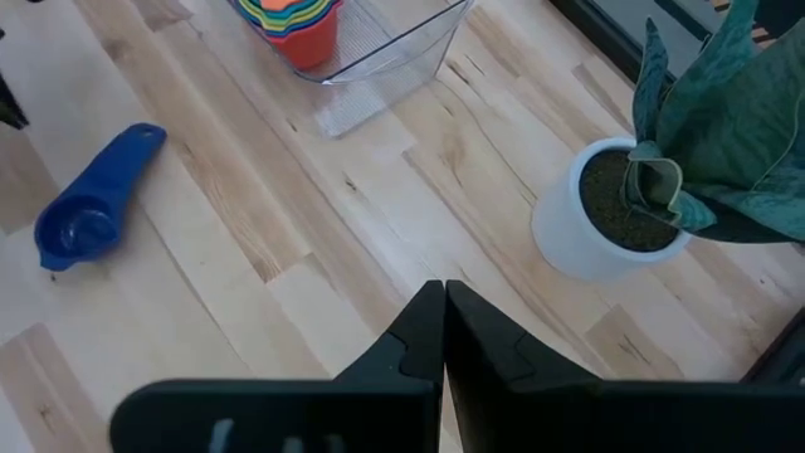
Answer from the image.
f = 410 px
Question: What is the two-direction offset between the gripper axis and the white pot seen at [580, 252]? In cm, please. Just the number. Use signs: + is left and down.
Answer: (-11.6, 6.5)

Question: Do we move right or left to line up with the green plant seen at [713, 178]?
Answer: right

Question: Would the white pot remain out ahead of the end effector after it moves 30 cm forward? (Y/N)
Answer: N

